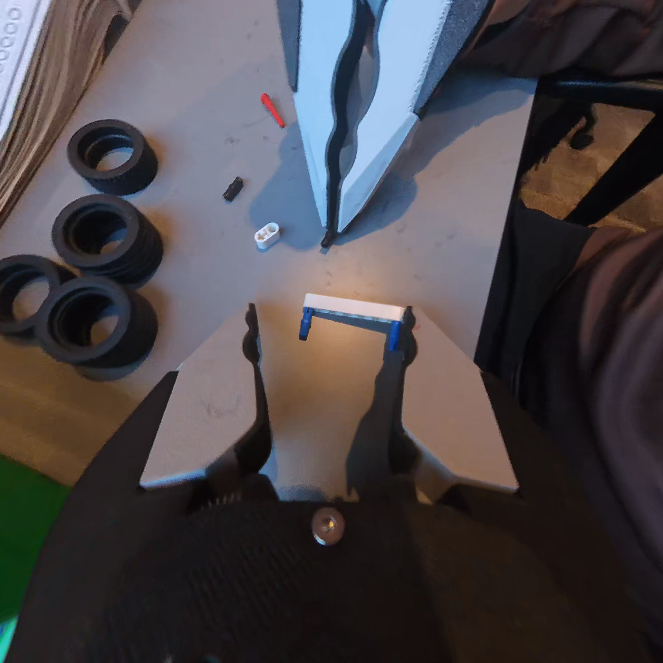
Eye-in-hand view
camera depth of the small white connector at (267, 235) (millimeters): 160
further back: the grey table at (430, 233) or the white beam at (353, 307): grey table
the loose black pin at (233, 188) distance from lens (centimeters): 16.8
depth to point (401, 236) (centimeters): 17.3
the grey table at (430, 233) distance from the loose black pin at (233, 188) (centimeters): 12.4
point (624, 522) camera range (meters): 0.169
